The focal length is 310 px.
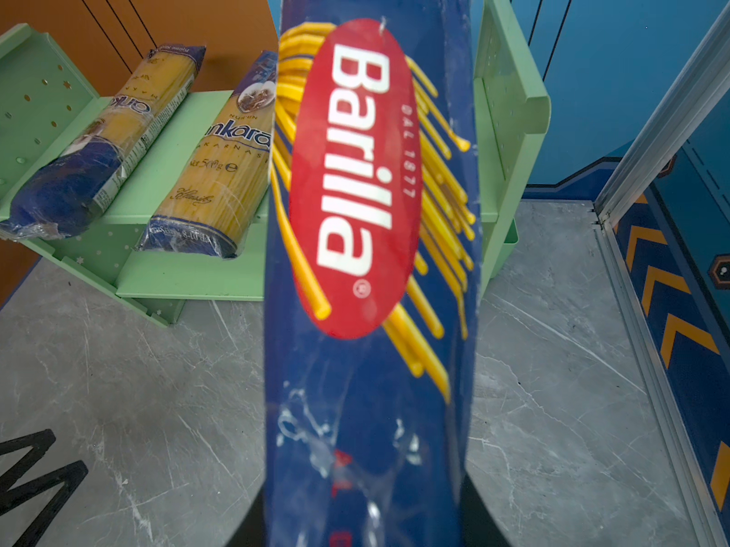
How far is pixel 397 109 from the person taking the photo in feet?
0.25

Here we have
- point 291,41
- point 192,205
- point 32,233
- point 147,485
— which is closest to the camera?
point 291,41

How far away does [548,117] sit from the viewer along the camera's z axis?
180mm

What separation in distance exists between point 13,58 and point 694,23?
793 mm

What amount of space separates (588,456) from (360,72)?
1.635 ft

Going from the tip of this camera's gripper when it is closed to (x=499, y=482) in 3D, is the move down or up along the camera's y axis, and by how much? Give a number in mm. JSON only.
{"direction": "down", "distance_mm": 197}

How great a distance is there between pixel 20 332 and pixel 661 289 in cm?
110.8

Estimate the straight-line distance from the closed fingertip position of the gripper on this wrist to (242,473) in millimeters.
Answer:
422

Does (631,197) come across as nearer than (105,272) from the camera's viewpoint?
No

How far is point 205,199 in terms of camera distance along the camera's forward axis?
24.1 cm

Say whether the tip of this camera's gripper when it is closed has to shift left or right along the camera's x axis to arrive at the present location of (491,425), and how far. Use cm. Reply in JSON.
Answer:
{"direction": "right", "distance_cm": 17.0}

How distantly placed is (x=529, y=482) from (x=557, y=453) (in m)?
0.05

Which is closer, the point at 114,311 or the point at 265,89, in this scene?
the point at 265,89

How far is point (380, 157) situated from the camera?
0.07 metres

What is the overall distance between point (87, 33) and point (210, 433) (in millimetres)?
606

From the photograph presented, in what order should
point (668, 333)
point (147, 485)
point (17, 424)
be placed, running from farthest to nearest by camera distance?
point (17, 424)
point (668, 333)
point (147, 485)

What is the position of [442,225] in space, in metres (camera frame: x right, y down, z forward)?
(0.018, -0.011, 0.071)

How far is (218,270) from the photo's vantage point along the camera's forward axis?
440 mm

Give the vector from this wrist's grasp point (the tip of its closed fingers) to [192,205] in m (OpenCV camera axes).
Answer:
(-0.133, -0.096, 0.142)

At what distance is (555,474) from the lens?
38.4 cm

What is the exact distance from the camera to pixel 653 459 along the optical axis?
1.239ft

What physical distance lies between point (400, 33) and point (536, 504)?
0.48m

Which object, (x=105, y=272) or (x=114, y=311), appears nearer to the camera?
(x=105, y=272)

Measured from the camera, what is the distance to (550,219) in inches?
22.49

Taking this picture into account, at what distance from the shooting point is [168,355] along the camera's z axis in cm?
52.4

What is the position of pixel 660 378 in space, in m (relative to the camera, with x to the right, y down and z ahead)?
(0.431, 0.143, 0.440)

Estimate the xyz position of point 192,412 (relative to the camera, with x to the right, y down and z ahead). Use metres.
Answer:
(-0.258, 0.194, 0.475)
